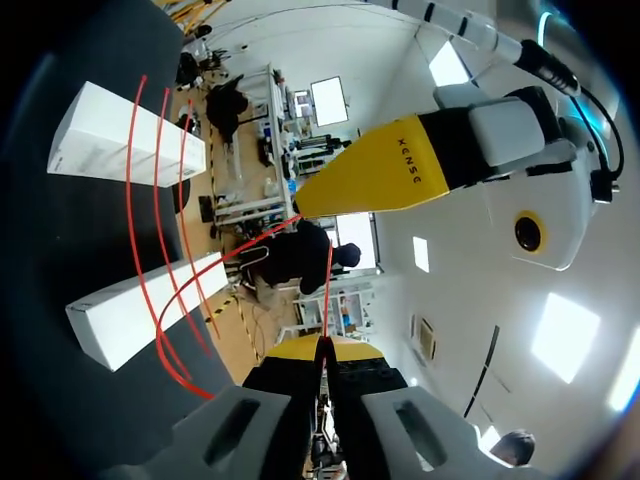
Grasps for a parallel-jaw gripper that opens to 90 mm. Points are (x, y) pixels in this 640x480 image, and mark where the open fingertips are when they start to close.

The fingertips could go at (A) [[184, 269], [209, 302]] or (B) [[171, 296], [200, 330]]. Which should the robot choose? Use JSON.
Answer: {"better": "A", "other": "finger_hits_object"}

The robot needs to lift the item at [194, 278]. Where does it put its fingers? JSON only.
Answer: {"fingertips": [[174, 266], [194, 297]]}

